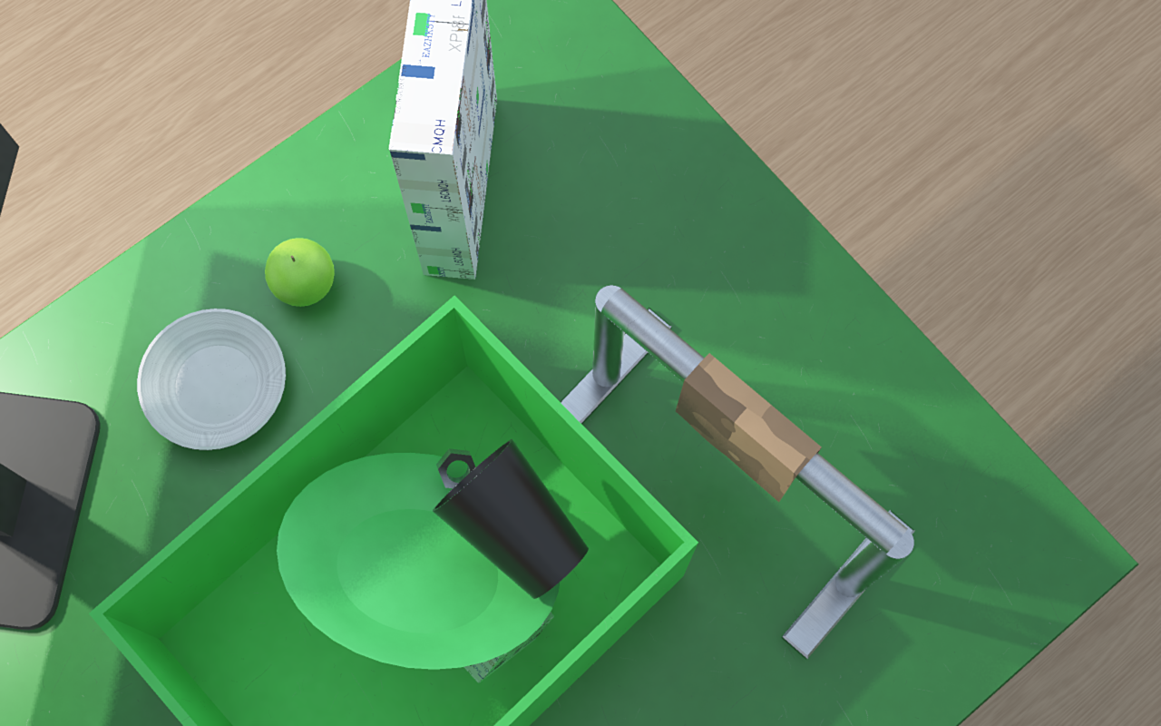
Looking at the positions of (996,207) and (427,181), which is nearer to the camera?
(427,181)

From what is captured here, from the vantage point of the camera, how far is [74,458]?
1372mm

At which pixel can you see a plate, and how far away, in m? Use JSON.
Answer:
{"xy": [211, 378], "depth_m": 1.404}

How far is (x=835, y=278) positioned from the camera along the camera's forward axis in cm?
144.3

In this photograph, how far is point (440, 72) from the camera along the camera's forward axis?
3.918 ft

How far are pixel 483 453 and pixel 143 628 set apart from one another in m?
0.346

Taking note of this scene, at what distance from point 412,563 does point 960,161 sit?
159.0cm

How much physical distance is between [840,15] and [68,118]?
1382mm

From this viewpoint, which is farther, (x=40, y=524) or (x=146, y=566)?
(x=40, y=524)

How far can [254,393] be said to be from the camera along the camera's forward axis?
139.9cm

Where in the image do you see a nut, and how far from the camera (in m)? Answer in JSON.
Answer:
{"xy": [451, 458], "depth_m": 1.285}

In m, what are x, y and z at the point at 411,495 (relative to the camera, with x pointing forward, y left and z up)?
(1.297, 0.152, -0.120)

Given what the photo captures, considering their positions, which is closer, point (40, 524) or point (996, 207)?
point (40, 524)

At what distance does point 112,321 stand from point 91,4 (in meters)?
1.380

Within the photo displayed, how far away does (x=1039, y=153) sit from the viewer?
8.242 ft

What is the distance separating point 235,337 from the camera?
1.411 metres

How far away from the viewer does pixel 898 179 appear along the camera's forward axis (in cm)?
249.6

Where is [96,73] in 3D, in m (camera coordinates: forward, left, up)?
(2.552, 0.858, 0.512)

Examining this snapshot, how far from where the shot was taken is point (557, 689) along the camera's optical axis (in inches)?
48.64
